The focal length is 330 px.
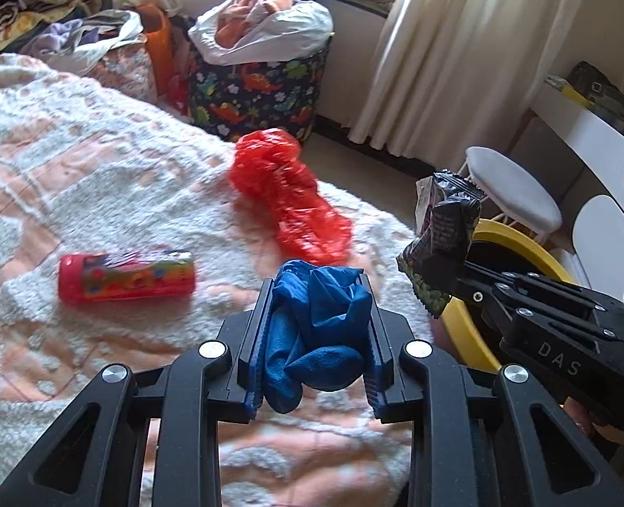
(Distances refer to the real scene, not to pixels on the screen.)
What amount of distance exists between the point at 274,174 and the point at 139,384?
0.742 feet

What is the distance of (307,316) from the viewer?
0.097m

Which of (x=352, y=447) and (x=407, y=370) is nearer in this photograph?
(x=407, y=370)

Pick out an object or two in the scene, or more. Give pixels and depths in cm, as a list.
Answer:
- crumpled blue glove [320, 325]: 9.4 cm
- red plastic bag [293, 199]: 27.3 cm
- red candy tube [127, 280]: 17.6 cm

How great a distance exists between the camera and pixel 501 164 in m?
0.807

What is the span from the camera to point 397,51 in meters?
0.994

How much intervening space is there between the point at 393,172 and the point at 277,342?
4.773 feet

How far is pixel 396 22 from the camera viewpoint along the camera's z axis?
3.082 feet

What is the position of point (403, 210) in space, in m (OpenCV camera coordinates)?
(0.371, -0.169, 1.283)

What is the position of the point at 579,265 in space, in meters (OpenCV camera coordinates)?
(0.672, 0.055, 0.616)

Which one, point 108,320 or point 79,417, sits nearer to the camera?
point 79,417

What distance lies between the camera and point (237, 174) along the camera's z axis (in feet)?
0.904

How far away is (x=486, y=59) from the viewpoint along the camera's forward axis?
96.3cm

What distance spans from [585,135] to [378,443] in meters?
1.031

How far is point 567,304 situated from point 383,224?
0.218m

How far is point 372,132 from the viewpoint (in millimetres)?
1281

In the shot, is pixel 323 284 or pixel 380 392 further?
pixel 323 284

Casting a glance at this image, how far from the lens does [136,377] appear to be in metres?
0.073
